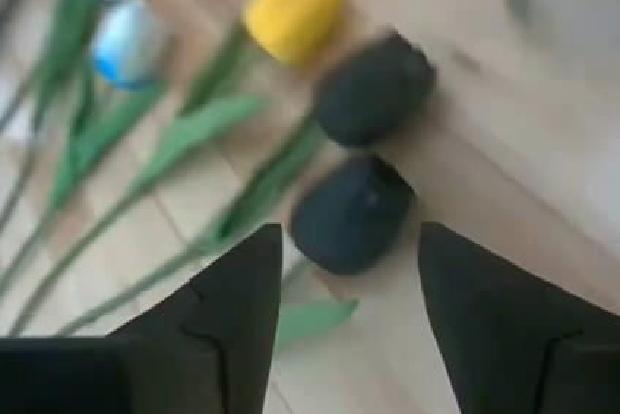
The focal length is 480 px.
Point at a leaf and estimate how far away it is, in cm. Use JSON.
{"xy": [309, 319], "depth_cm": 18.6}
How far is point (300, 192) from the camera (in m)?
0.205
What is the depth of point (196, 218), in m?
0.235
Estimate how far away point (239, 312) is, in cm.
6.6
